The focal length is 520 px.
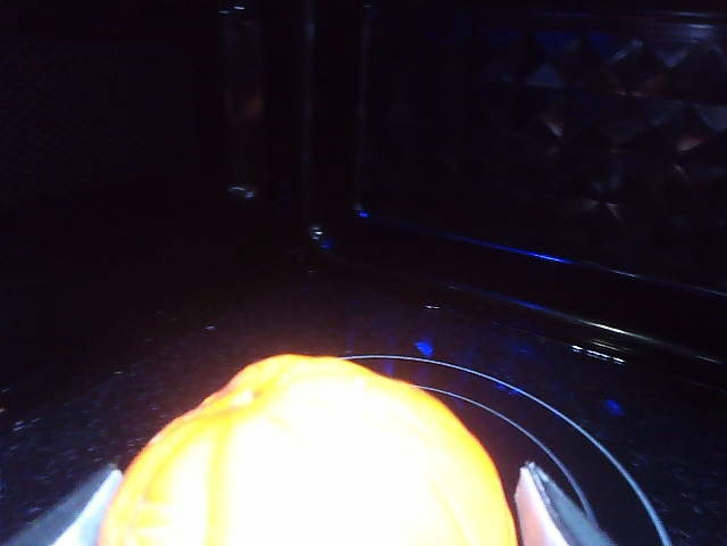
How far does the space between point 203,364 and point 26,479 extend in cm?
7.7

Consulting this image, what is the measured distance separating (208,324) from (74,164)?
9.1 cm

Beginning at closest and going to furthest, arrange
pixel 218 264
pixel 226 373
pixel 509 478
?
pixel 509 478 < pixel 226 373 < pixel 218 264

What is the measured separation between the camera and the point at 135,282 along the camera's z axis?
0.823 ft

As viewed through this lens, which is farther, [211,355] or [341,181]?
[341,181]

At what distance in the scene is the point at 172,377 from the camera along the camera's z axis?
211 millimetres

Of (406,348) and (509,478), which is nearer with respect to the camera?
(509,478)

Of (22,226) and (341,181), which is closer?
(22,226)

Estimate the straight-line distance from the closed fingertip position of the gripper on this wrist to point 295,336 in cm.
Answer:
15.7

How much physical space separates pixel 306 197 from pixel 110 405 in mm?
192

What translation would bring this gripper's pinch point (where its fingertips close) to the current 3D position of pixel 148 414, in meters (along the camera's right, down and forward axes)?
(-0.072, 0.015, 0.093)

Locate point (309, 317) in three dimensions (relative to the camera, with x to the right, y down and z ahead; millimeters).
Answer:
(-32, 24, 268)

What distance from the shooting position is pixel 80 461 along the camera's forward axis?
0.545 feet

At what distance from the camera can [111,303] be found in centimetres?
23.7

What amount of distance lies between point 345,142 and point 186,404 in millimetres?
218

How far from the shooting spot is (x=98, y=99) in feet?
0.737

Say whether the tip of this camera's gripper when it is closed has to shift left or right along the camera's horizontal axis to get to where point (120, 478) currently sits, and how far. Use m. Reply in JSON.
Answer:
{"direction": "left", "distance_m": 0.032}

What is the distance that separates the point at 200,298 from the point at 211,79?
118mm

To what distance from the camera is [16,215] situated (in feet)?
0.666

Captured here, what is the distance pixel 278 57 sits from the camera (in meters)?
0.309

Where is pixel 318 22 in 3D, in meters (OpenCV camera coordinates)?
(-0.031, -0.150, 0.314)

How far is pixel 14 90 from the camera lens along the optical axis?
192 mm

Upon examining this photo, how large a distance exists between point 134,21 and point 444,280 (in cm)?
20.7

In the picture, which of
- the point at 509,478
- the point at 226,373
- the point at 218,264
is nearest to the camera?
the point at 509,478

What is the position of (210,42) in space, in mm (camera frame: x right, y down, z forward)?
(-84, -120, 273)

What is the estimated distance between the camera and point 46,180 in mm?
211

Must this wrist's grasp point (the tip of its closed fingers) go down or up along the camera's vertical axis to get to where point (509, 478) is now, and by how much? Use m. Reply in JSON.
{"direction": "down", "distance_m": 0.032}
